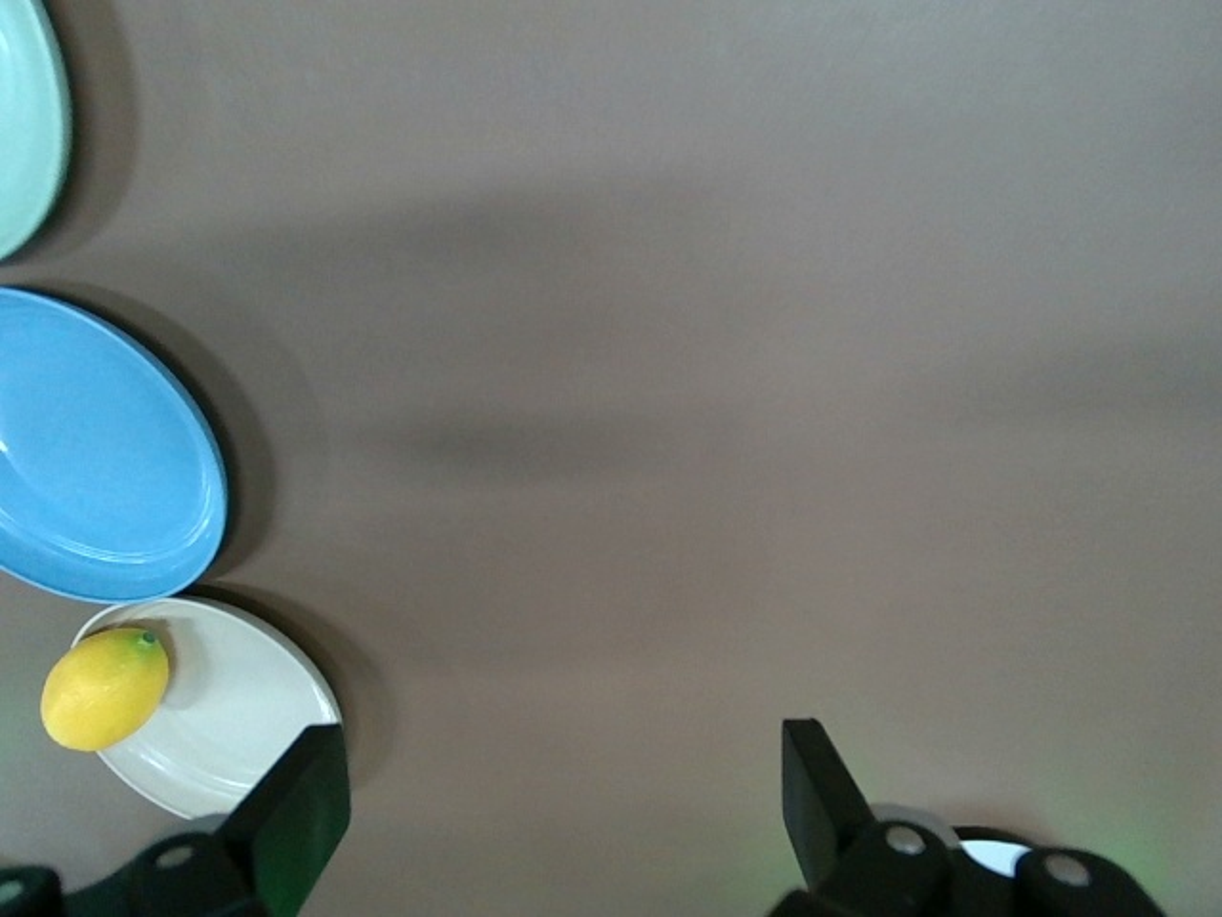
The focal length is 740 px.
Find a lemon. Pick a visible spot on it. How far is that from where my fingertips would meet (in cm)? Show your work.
Where the fingertips would meet: pixel (566, 730), depth ≈ 16.4 cm
Lemon: pixel (104, 688), depth ≈ 45.6 cm
Forward = object depth − fingertip depth = 45.6 − 16.4 = 29.2 cm
Right of the fingertips ≈ -30.8 cm
Down from the fingertips ≈ 8.2 cm
Total distance = √(forward² + right² + down²) = √(29.2² + (-30.8)² + 8.2²) = 43.2 cm
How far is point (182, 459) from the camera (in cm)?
41.5
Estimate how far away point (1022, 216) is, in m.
0.323
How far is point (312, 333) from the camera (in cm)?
38.4
